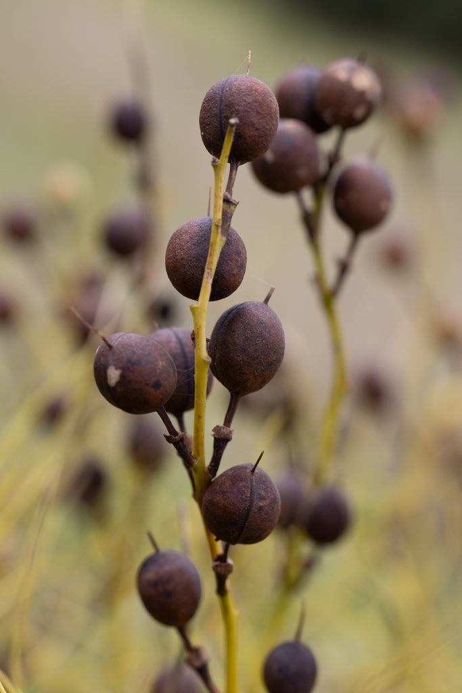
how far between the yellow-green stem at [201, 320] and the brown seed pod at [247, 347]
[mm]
Somewhere around 7mm.
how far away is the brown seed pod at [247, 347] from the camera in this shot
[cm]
Estimated at 11.5cm.
